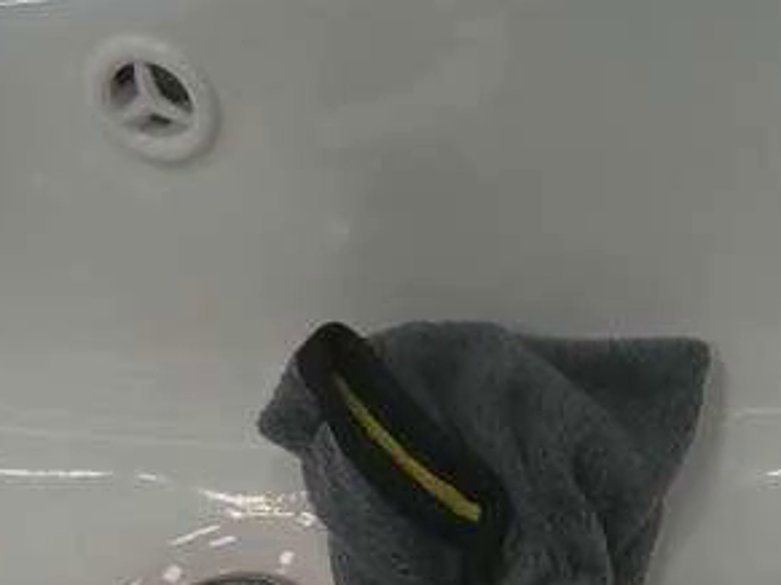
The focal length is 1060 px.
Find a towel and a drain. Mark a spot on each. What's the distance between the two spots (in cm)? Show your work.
Towel: pixel (492, 465), depth: about 21.4 cm
Drain: pixel (151, 103), depth: about 22.2 cm
Gap in the image plane: about 10.5 cm
Depth gap = 22.2 - 21.4 = 0.8 cm
Distance = sqrt(gap in the image plane^2 + depth gap^2) = sqrt(10.5^2 + 0.8^2) = 10.5 cm
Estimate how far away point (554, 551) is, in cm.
20.5
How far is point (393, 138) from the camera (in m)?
0.218
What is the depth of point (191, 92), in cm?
21.8
